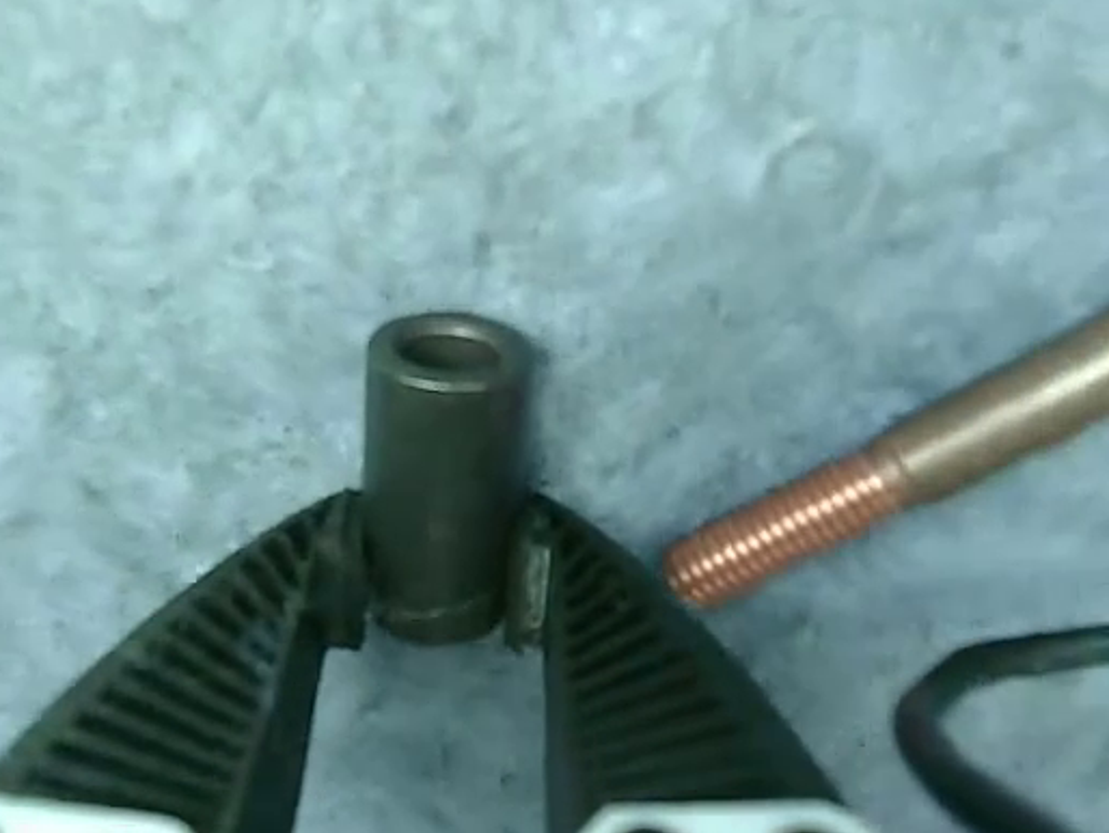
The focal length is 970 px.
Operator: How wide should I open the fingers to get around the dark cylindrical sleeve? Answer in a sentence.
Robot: Side to side, the width of the dark cylindrical sleeve is about 19 millimetres.
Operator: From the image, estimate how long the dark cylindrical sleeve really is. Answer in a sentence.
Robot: The maximum extent of the dark cylindrical sleeve is roughly 37 millimetres.
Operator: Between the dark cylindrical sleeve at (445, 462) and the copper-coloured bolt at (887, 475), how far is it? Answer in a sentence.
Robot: Between the copper-coloured bolt and the dark cylindrical sleeve, the distance is 49 millimetres.
